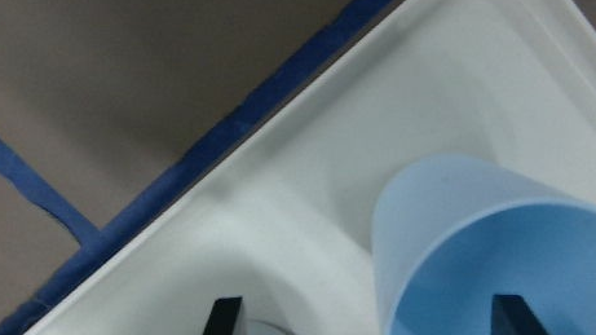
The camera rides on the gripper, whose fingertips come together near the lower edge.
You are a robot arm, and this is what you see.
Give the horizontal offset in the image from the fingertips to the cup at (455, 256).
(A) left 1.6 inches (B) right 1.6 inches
B
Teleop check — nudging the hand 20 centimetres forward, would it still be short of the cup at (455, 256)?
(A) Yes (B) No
B
